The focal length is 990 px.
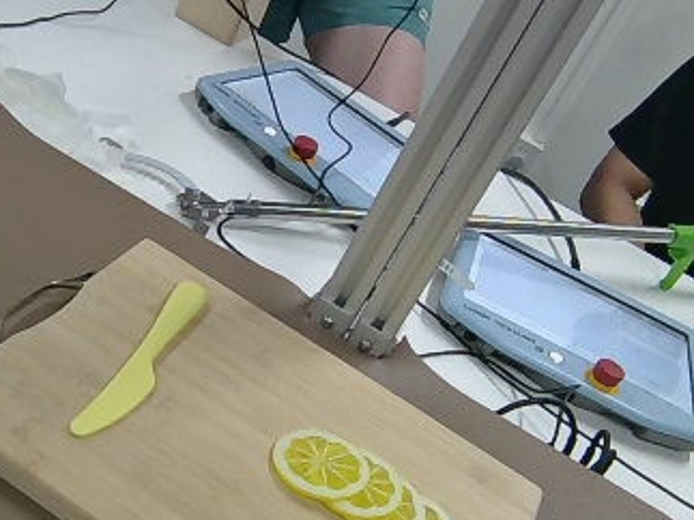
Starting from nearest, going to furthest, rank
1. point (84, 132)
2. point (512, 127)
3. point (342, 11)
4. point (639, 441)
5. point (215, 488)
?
point (215, 488), point (512, 127), point (84, 132), point (639, 441), point (342, 11)

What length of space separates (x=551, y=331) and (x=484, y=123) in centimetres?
46.0

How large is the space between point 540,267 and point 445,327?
0.647 ft

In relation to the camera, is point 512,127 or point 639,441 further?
point 639,441

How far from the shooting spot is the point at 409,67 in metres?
1.593

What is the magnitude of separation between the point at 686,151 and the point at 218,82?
83.1cm

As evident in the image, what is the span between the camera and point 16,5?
1.195 metres

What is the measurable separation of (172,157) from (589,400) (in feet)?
1.627

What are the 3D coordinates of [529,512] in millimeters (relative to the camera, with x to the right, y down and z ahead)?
(118, 164, 660)

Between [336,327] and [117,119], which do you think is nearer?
[336,327]

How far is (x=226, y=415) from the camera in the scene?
604mm

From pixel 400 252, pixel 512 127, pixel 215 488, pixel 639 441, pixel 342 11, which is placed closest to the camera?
pixel 215 488

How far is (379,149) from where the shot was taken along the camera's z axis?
4.017ft

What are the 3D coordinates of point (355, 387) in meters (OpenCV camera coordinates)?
(0.005, 0.087, 0.679)

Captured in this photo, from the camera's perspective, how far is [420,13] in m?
1.657

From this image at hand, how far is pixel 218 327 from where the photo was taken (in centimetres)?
66.7

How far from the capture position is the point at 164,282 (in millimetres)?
678

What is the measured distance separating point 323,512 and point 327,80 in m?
0.873

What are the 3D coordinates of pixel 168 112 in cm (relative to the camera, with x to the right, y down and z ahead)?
(-20.7, -17.2, 114.4)

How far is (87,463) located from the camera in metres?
0.527

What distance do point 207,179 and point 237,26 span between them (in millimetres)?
376

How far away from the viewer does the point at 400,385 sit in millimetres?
719

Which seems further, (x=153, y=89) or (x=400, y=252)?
(x=153, y=89)
